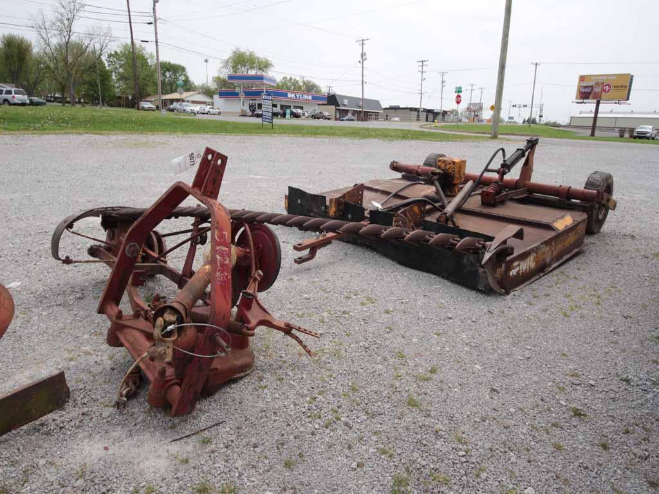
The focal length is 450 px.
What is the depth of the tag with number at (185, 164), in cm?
235.3
